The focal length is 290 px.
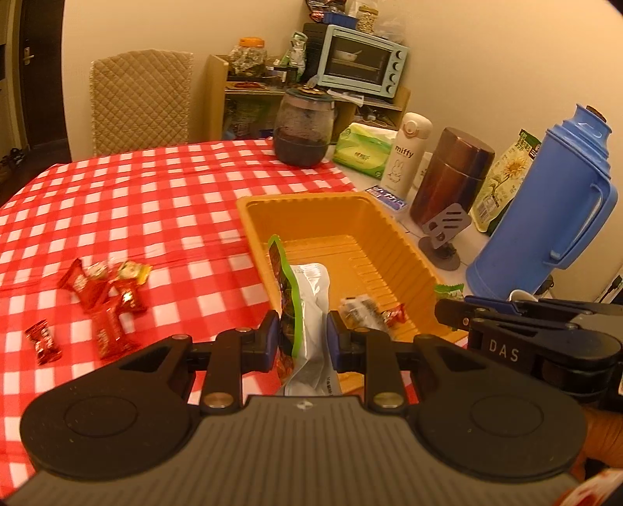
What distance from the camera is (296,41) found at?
109.6cm

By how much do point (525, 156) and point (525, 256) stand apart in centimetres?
33.4

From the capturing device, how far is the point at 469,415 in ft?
0.159

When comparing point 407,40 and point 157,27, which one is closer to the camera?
point 157,27

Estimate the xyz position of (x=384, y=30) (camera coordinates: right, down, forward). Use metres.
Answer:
(0.389, -1.029, 1.072)

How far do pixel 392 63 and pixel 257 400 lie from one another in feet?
4.877

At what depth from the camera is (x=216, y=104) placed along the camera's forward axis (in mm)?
1029

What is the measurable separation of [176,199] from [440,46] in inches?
49.38

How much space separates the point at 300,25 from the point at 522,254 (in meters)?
1.407

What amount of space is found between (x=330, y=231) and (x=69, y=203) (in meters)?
0.463

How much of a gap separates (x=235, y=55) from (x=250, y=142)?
68.4 centimetres

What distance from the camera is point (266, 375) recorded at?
26.9cm

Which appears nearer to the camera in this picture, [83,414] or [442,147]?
[83,414]

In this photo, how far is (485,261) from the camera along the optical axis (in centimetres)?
40.6

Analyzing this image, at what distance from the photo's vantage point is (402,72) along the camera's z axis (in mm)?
1226

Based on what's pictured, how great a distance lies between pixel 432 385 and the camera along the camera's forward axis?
6.8 cm

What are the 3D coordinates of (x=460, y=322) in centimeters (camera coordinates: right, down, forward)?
(10.3, 5.0, 16.7)

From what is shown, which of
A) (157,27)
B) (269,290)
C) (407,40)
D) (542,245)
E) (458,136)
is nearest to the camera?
(269,290)

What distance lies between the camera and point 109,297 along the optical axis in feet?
0.948

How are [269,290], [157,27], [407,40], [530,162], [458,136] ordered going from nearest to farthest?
[269,290] < [458,136] < [530,162] < [157,27] < [407,40]

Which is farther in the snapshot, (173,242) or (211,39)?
(211,39)

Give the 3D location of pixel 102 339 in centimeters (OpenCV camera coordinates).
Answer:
(-19.8, 9.3, 22.7)

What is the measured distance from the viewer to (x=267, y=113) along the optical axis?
55.17 inches
